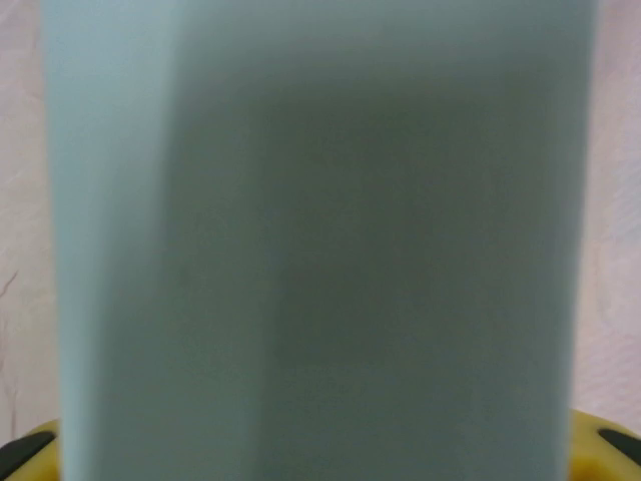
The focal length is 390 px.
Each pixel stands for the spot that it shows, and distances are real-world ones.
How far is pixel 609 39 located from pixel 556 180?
9.8 cm

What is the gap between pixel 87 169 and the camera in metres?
0.103

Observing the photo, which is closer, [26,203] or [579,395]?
[26,203]

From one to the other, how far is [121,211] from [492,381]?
19.3cm

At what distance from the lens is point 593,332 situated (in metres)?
0.255

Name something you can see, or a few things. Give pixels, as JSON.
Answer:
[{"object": "paper box", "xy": [321, 241]}]

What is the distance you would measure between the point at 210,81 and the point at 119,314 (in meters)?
0.071

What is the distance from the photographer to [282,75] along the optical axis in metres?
0.127

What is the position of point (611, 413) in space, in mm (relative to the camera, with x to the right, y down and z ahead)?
(210, 122, 278)

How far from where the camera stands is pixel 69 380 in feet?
0.345

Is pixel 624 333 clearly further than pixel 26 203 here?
Yes

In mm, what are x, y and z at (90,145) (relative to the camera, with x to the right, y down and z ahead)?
(-60, -25, 103)

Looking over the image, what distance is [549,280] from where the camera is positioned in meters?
0.223

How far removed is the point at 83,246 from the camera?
104mm

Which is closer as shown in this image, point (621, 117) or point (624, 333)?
point (621, 117)

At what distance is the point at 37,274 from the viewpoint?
0.100m

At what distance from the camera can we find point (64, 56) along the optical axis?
0.099m
